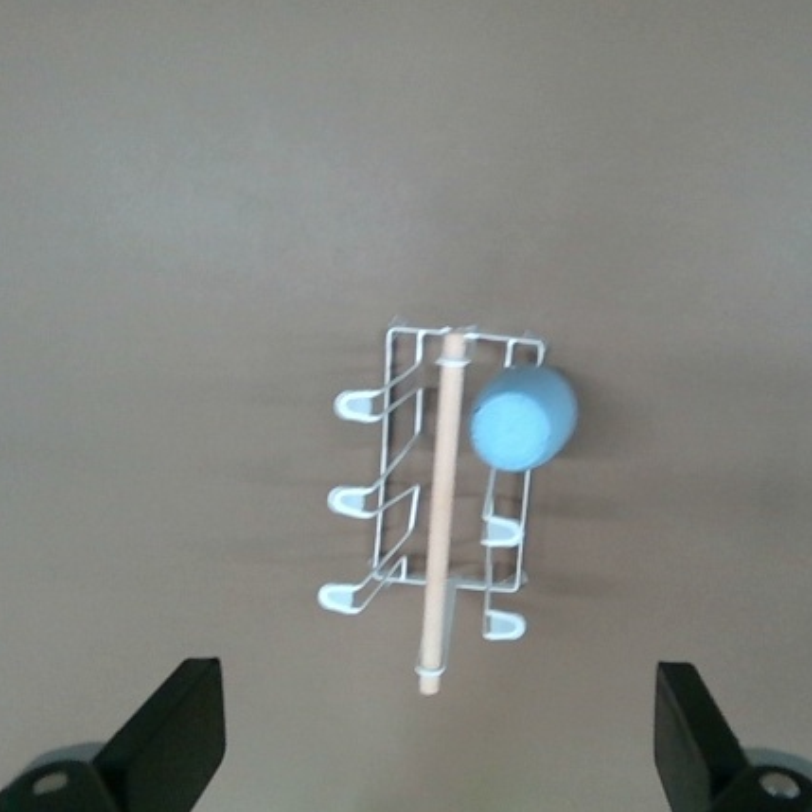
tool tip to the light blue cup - 13 in.
